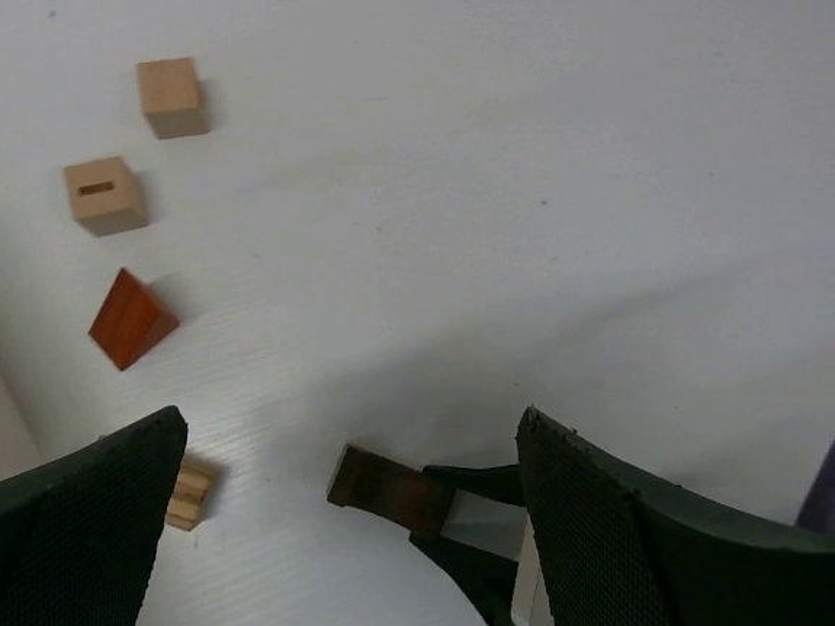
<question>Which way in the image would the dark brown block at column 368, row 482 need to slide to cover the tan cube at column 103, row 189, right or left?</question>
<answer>Left</answer>
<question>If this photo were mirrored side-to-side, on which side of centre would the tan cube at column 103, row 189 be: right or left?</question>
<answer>Right</answer>
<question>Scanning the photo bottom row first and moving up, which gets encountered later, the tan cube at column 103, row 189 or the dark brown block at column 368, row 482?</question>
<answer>The tan cube</answer>
